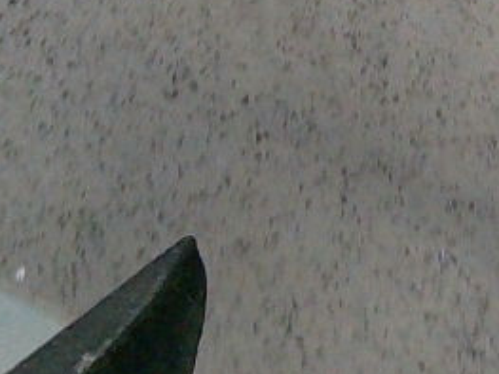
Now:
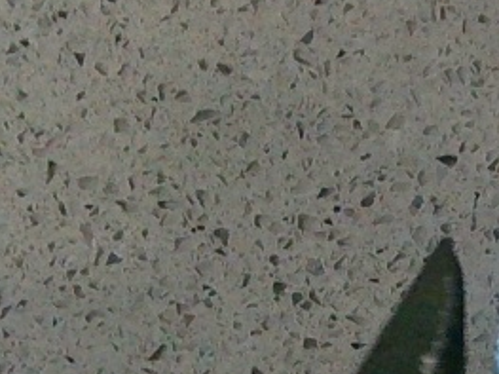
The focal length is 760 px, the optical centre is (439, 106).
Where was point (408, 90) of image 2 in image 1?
out of view
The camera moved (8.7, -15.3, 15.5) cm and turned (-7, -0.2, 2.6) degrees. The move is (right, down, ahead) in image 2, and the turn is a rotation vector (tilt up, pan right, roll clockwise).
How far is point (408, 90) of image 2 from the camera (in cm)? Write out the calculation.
Match in image 1: out of view, so can't triangulate
Estimated depth ≈ 14.0 cm
